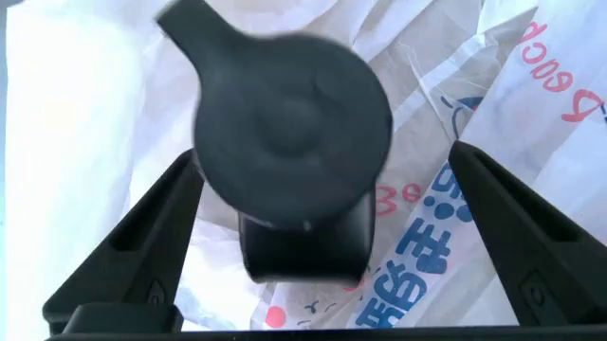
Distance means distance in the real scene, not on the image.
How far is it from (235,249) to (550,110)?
0.558 ft

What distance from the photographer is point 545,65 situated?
5.92 inches

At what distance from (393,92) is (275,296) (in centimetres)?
13.3

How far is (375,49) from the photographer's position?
0.171m

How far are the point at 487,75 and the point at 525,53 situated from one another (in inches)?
0.78

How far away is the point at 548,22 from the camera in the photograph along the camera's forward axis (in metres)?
0.160

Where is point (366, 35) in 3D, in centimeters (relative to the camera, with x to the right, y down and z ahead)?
(3.7, -7.5, 17.2)

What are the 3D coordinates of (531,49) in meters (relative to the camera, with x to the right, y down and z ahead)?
(0.121, -0.063, 0.160)

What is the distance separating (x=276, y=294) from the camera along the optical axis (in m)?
0.171

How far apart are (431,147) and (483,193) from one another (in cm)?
7.9

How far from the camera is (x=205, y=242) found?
0.585 feet

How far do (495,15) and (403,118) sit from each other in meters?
0.081

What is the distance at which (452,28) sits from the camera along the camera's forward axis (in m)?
0.183

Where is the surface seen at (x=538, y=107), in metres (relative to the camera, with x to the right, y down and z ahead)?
(0.110, -0.028, 0.141)

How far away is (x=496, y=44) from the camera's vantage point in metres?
0.175

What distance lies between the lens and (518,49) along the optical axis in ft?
0.542

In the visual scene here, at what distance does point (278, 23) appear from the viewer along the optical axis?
0.169 m

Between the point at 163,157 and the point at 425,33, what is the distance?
0.558 feet
